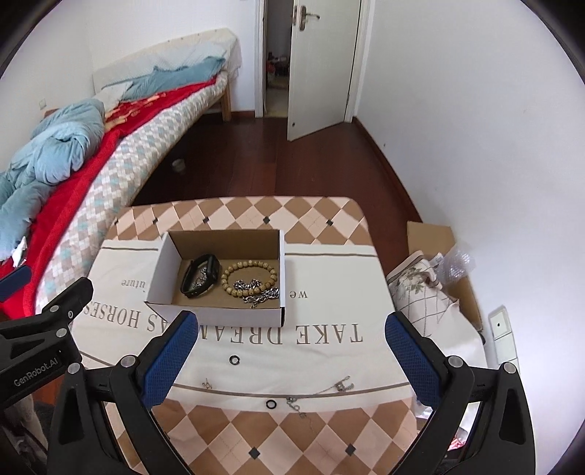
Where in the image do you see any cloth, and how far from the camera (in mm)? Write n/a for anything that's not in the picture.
329,303, 333 mm
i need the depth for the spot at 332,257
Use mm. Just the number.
386
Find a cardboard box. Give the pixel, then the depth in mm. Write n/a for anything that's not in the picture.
161,289, 283 mm
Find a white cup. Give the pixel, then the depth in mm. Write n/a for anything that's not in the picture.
n/a
